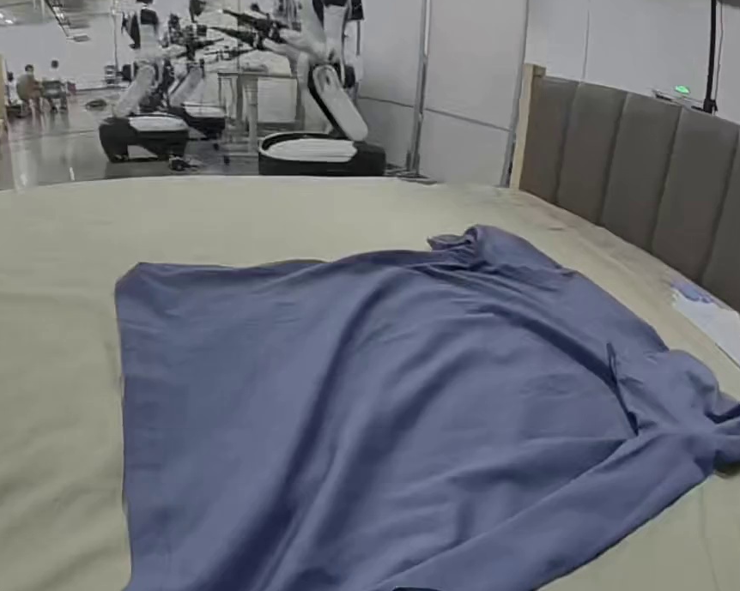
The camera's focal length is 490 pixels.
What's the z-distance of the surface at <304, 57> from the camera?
~254.3 cm.
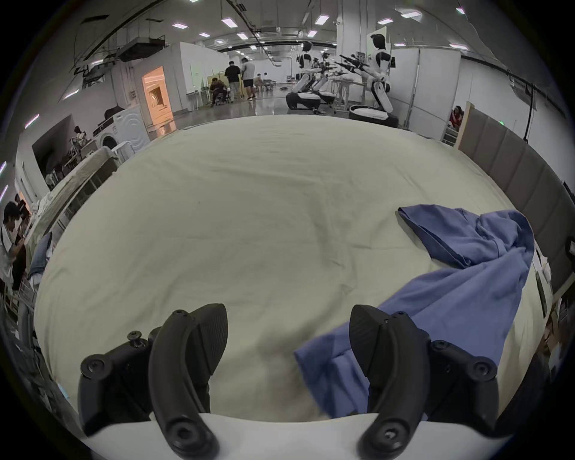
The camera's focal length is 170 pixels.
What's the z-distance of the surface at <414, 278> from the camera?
~16.3 cm.
